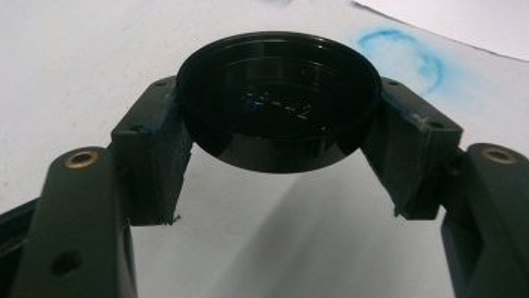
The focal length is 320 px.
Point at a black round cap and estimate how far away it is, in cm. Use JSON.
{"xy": [279, 102], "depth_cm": 9.4}
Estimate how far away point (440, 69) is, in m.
0.166
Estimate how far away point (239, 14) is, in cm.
20.7
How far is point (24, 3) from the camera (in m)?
0.242
